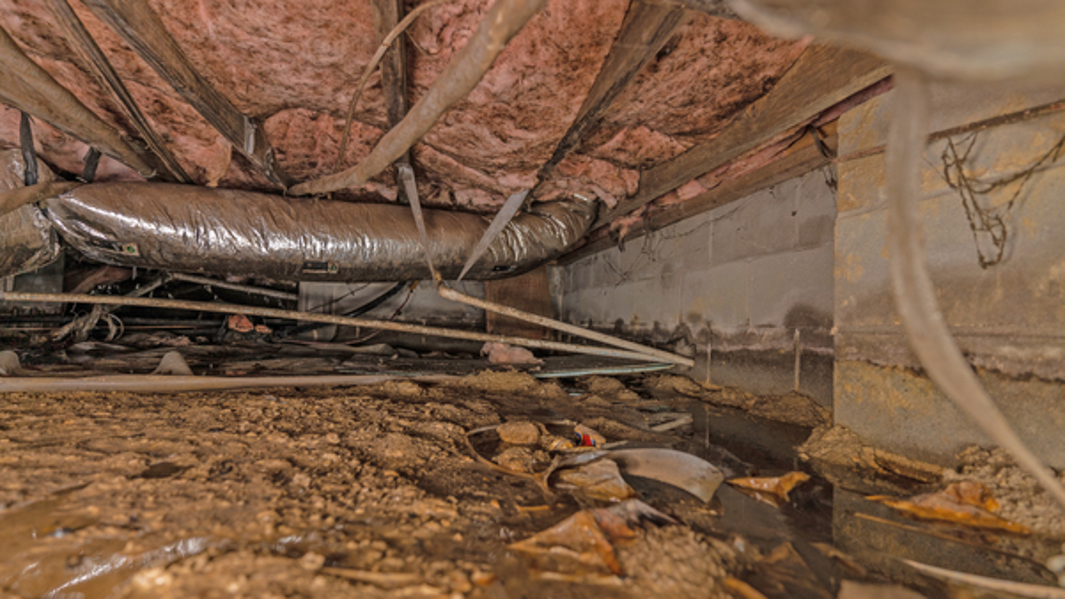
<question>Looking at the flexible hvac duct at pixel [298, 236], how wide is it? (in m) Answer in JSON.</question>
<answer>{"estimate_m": 0.38}</answer>
